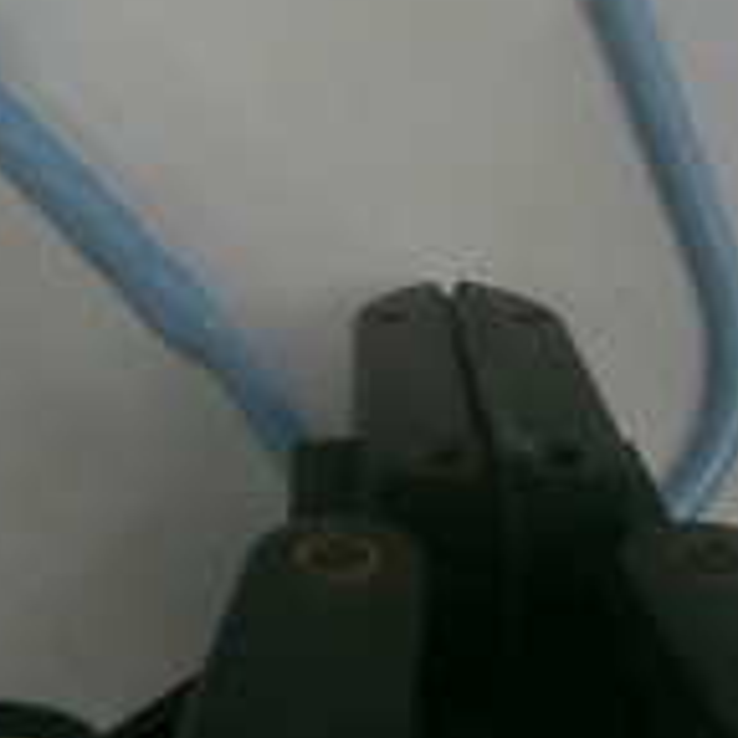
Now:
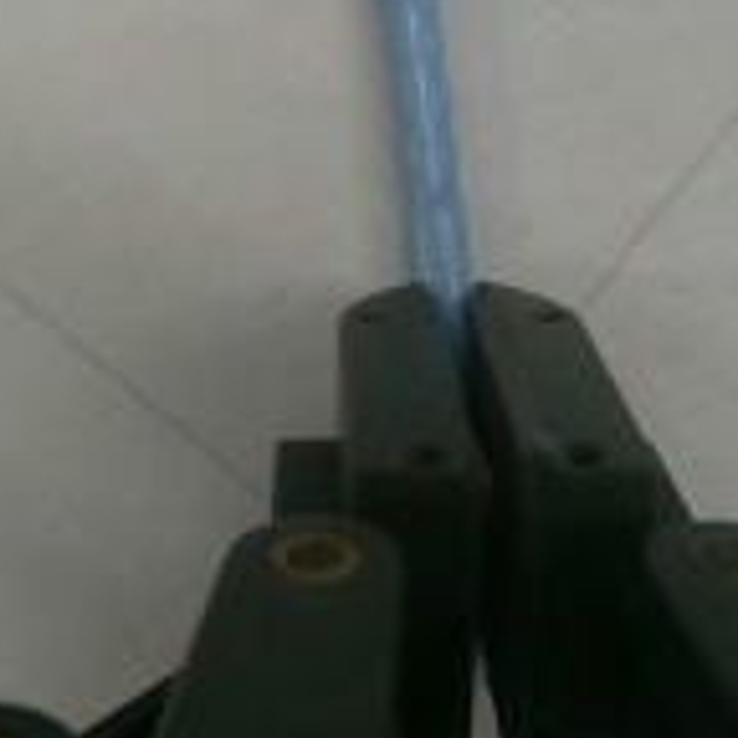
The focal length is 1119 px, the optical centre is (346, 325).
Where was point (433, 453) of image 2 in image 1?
on the gripper
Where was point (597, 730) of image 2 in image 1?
on the gripper
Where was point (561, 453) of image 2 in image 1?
on the gripper
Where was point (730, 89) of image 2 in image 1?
out of view
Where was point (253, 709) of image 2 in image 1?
on the gripper
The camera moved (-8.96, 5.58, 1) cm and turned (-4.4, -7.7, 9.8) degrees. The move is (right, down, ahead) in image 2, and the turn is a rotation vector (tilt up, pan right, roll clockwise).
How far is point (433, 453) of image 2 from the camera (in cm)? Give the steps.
Match in image 1: it moves with the camera, so can't triangulate
Depth by eye: about 7.2 cm
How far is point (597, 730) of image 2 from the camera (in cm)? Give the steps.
Match in image 1: it moves with the camera, so can't triangulate
Depth by eye: about 7.2 cm
